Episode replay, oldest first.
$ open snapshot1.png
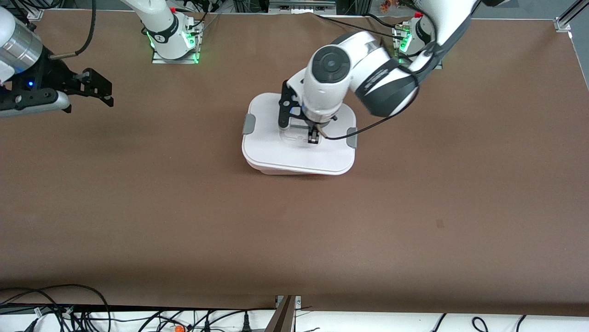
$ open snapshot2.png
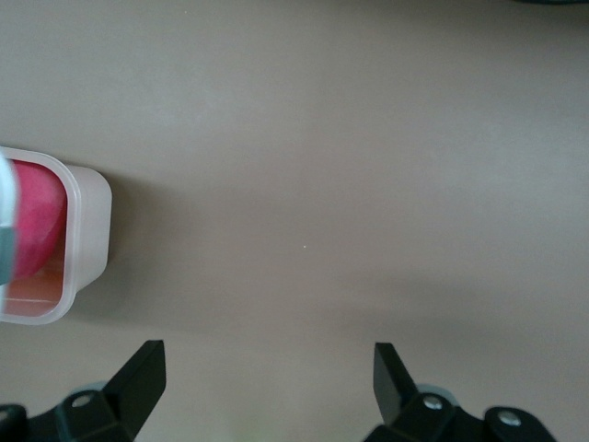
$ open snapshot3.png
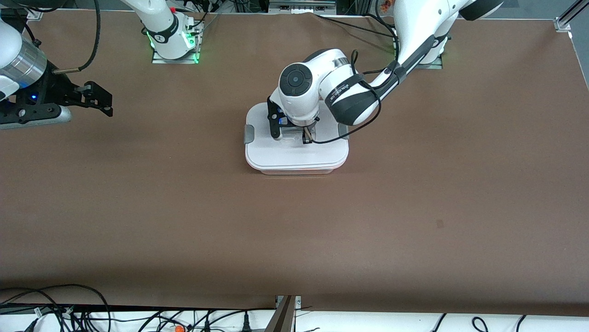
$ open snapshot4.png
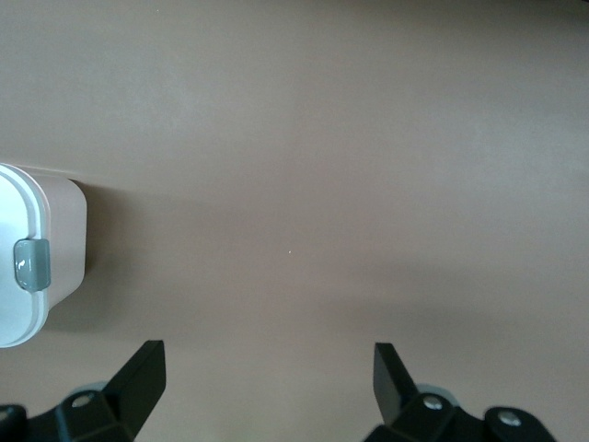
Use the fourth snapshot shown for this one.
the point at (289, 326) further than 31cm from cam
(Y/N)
Y
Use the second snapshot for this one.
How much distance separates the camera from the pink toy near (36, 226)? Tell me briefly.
Somewhere near 47.0cm.
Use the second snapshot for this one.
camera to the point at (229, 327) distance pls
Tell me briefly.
About 63.6cm.
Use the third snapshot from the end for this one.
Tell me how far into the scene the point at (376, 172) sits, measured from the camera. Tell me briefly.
Depth: 59.0cm.
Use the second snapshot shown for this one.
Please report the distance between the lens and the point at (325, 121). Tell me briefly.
About 58.0cm from the camera.
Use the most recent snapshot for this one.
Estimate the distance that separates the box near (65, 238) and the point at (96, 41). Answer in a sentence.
I get 30.4cm.
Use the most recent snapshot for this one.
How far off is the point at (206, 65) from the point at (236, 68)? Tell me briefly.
Straight line: 4.7cm.
